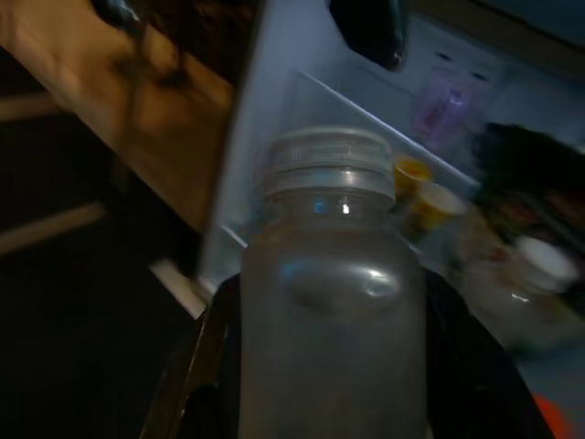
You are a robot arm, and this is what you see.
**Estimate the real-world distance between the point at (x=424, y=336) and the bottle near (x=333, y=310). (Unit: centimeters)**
about 2.1 centimeters

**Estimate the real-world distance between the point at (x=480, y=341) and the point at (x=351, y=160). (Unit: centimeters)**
about 4.4 centimeters

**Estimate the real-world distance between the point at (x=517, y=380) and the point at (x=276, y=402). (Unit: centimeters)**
about 4.5 centimeters

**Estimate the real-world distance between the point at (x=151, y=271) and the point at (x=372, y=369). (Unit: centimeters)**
about 95.8 centimeters

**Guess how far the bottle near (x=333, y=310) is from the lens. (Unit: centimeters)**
about 7.5 centimeters

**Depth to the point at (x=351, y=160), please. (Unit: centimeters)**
about 8.0 centimeters

